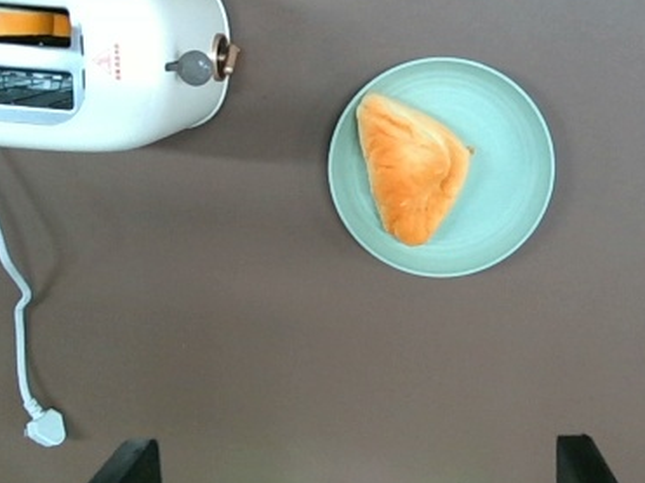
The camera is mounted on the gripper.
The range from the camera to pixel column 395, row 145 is 55.7 centimetres.
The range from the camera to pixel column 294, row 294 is 66.9 centimetres.
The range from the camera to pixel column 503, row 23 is 55.4 centimetres.
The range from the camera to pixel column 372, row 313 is 66.2 centimetres.
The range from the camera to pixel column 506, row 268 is 62.3 centimetres.
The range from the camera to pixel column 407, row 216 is 58.8 centimetres.
